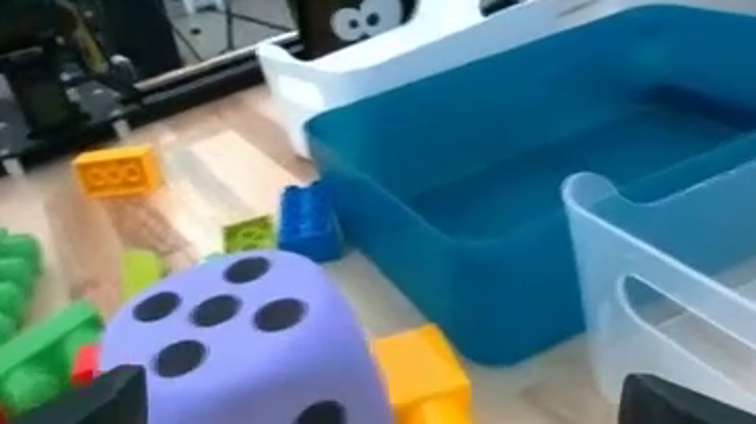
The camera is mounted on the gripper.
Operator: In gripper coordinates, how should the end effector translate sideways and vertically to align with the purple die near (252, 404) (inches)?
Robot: The gripper should go 1.2 inches left and 1.7 inches down.
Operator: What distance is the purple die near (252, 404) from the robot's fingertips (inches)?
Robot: My estimate: 3.5 inches.
